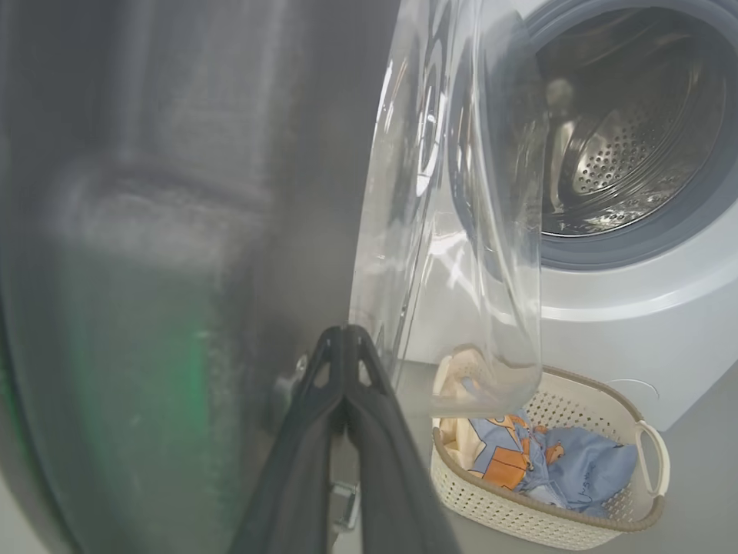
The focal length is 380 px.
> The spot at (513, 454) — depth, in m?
The camera is 0.518 metres from the spot at (513, 454).
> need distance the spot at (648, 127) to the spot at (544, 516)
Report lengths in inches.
Best guess: 18.2 inches.
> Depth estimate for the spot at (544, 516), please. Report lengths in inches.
Roughly 17.7 inches from the viewpoint.
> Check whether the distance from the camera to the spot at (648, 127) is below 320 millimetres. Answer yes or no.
No.
